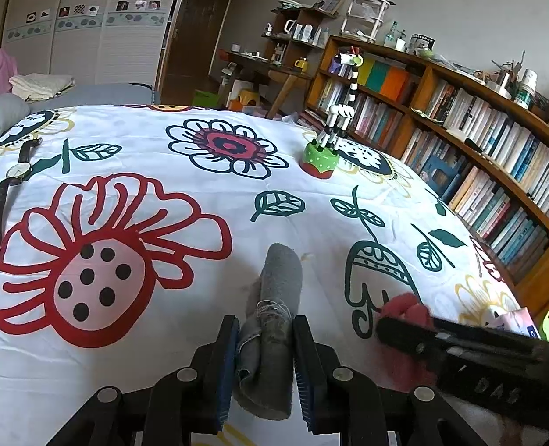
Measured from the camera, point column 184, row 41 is 3.748 metres away.
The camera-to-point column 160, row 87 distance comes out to 2.884 metres.
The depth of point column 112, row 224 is 0.174 metres.
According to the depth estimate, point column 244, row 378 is 0.095 metres from the camera.
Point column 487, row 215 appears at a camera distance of 0.793 metres.
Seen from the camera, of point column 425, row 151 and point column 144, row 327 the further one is point column 425, row 151.
